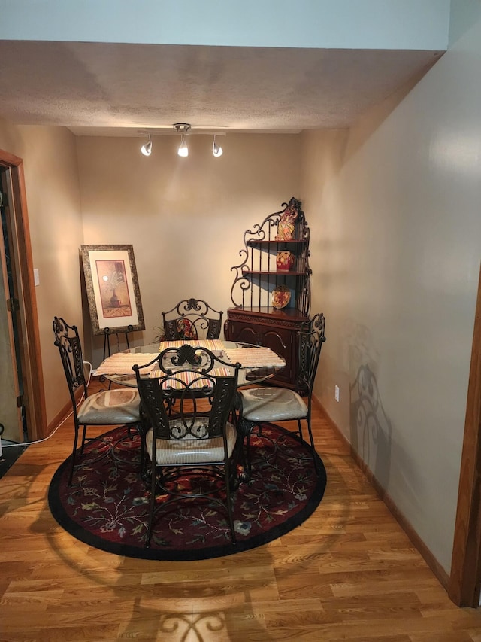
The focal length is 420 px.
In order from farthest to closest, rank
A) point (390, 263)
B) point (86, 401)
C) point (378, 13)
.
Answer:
1. point (86, 401)
2. point (390, 263)
3. point (378, 13)

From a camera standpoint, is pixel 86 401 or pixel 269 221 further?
pixel 269 221

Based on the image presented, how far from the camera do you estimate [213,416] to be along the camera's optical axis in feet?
6.82

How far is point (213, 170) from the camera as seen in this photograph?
4.47m

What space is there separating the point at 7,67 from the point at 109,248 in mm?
2549

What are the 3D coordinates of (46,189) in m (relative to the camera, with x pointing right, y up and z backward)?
(-1.59, 1.08, -3.46)

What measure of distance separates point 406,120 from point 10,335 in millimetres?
2864

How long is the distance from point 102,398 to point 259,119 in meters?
2.07

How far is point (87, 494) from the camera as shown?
255 cm

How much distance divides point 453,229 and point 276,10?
112 cm

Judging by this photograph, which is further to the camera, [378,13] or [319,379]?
[319,379]

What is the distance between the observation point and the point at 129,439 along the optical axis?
10.7ft

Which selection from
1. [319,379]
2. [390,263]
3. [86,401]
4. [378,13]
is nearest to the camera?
[378,13]

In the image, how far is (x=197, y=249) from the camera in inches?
181

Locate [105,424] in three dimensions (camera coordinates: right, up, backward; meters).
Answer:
(-0.84, -0.64, -2.62)

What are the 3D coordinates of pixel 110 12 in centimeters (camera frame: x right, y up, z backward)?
(-49, 117, -160)

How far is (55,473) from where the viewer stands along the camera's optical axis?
2811 millimetres

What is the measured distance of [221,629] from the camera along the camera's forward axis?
1672 millimetres

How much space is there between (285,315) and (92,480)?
86.7 inches

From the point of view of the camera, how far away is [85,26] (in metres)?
1.60

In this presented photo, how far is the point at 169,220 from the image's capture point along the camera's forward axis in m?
4.53

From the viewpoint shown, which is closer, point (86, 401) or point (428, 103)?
point (428, 103)

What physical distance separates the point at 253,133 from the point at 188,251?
55.5 inches
